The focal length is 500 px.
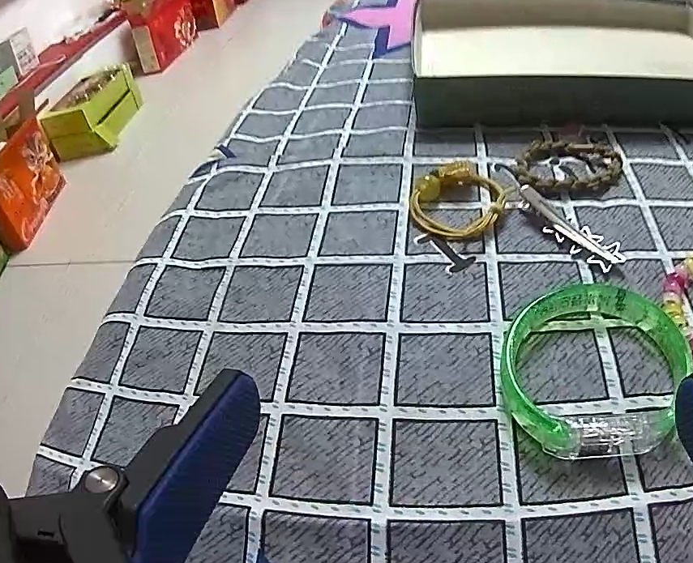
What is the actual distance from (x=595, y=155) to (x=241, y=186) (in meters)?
0.214

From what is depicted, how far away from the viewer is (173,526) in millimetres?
76

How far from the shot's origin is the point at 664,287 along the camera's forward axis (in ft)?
0.618

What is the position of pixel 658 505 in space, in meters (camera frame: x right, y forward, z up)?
(0.098, 0.132, -0.079)

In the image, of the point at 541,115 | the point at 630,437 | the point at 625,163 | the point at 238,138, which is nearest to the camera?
the point at 630,437

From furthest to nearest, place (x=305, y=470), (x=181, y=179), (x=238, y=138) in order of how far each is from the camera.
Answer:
1. (x=181, y=179)
2. (x=238, y=138)
3. (x=305, y=470)

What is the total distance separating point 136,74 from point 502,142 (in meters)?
2.282

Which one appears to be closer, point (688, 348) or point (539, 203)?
point (688, 348)

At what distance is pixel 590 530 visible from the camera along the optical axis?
0.134 m

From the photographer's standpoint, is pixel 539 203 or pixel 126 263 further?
pixel 126 263

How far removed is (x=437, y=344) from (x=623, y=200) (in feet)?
0.434

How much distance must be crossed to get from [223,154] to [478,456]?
253 millimetres

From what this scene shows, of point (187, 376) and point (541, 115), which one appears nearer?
point (187, 376)

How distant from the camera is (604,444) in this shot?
14.4 cm

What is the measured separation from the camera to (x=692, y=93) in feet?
0.834

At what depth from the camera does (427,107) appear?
29.8 centimetres

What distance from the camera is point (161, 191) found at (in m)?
1.360

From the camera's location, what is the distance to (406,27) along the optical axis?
1.479ft

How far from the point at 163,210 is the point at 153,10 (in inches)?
48.20

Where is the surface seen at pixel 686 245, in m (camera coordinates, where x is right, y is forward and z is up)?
(0.165, 0.204, 0.015)

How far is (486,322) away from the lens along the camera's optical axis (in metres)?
0.200

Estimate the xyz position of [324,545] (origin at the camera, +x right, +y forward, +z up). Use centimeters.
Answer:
(-1.2, 15.1, -8.7)

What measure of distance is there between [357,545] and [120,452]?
10.7 cm
